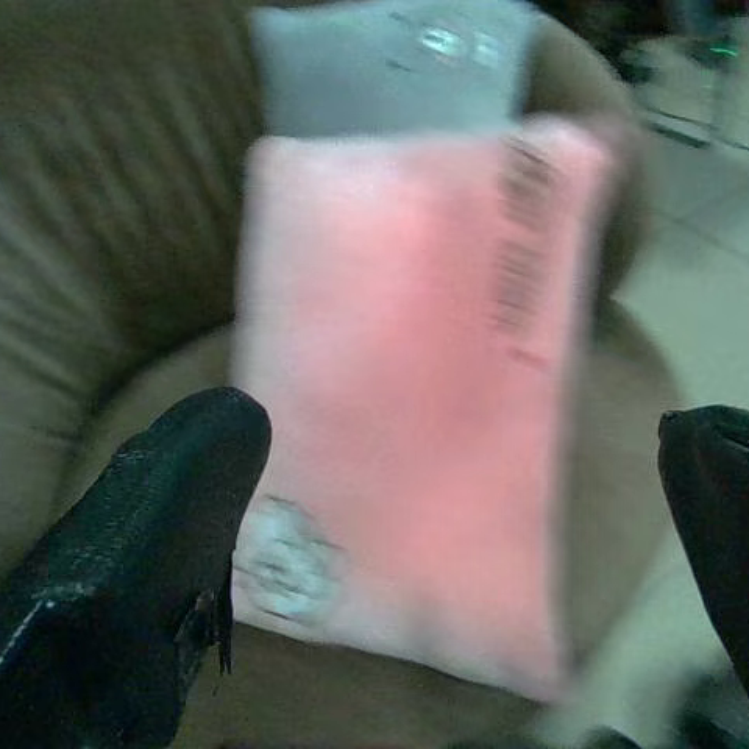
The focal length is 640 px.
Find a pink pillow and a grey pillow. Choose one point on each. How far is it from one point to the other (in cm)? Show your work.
Pink pillow: at (414, 287), depth ≈ 43.5 cm
Grey pillow: at (383, 66), depth ≈ 55.4 cm
Difference in the image plane ≈ 21.2 cm
Depth difference = 55.4 − 43.5 = 11.9 cm
Total distance = √(difference in the image plane² + depth difference²) = √(21.2² + 11.9²) = 24.3 cm
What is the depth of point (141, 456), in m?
0.08
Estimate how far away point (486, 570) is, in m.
0.43
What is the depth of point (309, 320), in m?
0.45
